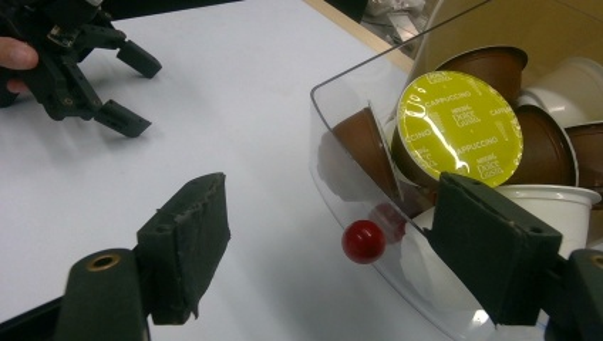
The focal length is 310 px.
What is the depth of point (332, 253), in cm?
24.5
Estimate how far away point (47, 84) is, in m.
0.23
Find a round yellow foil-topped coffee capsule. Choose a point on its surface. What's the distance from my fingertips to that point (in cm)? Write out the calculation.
Where the fingertips would meet: at (325, 188), depth ≈ 11.2 cm
Round yellow foil-topped coffee capsule: at (460, 131), depth ≈ 11.4 cm
Ahead = object depth − fingertip depth = 11.4 − 11.2 = 0.2 cm
Right of the fingertips ≈ 5.0 cm
Down from the fingertips ≈ -2.1 cm
Total distance = √(ahead² + right² + down²) = √(0.2² + 5.0² + (-2.1)²) = 5.4 cm
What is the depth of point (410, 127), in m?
0.11
